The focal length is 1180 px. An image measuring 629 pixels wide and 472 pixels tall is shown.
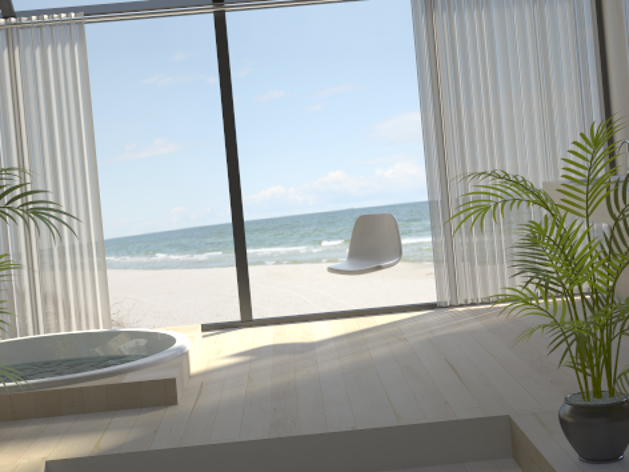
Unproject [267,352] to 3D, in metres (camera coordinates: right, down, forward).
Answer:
(-0.26, 0.65, 6.68)

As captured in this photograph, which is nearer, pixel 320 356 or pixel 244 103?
pixel 320 356

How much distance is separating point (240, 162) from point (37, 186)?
10411mm

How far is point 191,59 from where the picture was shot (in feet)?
57.9

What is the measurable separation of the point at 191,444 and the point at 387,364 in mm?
1536

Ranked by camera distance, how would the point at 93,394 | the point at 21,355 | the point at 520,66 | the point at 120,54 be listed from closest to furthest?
the point at 93,394 → the point at 21,355 → the point at 520,66 → the point at 120,54

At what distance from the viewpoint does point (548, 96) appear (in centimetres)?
755

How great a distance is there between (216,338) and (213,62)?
10.9 meters

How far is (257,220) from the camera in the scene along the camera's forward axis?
17931mm

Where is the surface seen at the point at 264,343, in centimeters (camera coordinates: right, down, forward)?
(-29, 63, 700)

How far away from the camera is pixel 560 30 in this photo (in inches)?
297

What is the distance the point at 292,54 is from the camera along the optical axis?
58.3 ft

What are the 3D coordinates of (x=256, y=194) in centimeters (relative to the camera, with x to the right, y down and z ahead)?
(-88, -64, 1791)

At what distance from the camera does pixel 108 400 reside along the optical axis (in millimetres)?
5510

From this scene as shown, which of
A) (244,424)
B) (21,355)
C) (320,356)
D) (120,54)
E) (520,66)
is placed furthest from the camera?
(120,54)

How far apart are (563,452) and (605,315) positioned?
0.64 m

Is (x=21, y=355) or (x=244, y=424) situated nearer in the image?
(x=244, y=424)

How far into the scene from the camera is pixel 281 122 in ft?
58.6

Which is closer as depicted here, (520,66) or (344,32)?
(520,66)

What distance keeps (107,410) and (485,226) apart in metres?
3.07

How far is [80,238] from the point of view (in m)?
7.49

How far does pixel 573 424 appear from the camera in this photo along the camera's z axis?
392 cm

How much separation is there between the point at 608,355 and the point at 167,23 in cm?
1441
